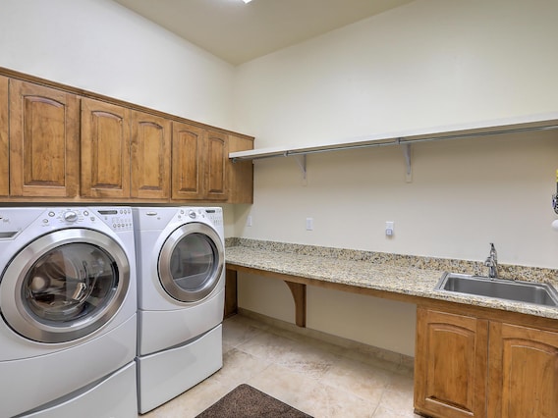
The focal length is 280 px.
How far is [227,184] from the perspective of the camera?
2.95 metres

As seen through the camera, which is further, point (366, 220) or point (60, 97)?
point (366, 220)

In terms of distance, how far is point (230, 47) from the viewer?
9.81 feet

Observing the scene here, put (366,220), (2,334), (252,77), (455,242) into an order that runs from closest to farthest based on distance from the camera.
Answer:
(2,334) < (455,242) < (366,220) < (252,77)

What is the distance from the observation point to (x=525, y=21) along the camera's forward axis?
1.80 metres

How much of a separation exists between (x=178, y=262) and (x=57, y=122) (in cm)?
115

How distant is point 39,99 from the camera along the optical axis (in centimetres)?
175

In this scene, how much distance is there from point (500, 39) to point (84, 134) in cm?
287

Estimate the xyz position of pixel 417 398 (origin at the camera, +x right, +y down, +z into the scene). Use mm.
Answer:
(835, 1146, 1677)

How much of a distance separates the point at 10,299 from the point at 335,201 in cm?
221

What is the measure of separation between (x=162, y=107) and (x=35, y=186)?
52.6 inches

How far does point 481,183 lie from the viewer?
195 cm

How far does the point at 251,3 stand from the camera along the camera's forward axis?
2298 mm

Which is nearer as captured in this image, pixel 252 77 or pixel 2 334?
pixel 2 334

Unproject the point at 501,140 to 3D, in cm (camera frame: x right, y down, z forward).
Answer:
(153, -47, 188)

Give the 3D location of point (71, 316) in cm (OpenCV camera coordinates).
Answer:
(-108, 56, 153)

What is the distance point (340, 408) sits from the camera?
182 centimetres

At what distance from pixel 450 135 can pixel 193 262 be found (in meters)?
2.06

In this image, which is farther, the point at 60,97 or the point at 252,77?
the point at 252,77

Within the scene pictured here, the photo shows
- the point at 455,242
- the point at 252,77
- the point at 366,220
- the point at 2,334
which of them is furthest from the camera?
the point at 252,77

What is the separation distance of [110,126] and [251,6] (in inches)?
57.8

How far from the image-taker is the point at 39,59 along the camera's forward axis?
2.02 metres

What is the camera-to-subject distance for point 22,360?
1328 millimetres
